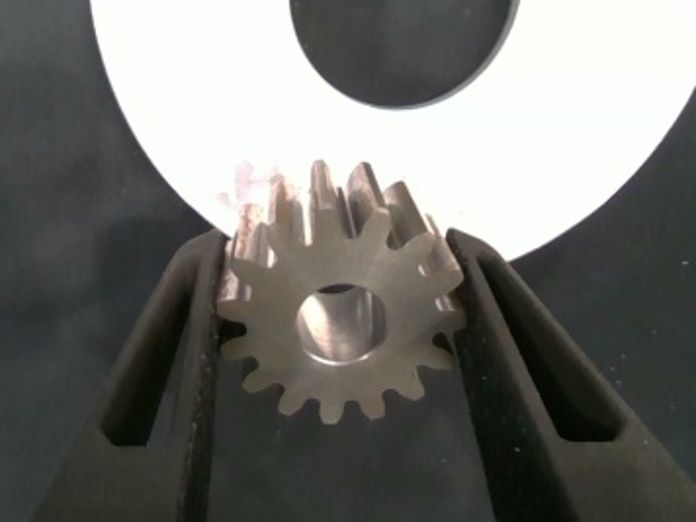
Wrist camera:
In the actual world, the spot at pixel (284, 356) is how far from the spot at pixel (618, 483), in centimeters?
5.4 centimeters
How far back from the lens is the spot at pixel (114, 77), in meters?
0.141 meters
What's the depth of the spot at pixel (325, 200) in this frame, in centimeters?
10.5 centimeters
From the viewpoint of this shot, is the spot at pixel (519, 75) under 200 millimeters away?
yes
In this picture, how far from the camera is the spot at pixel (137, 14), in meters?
0.137 meters
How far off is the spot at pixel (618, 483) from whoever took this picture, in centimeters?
7.4 centimeters
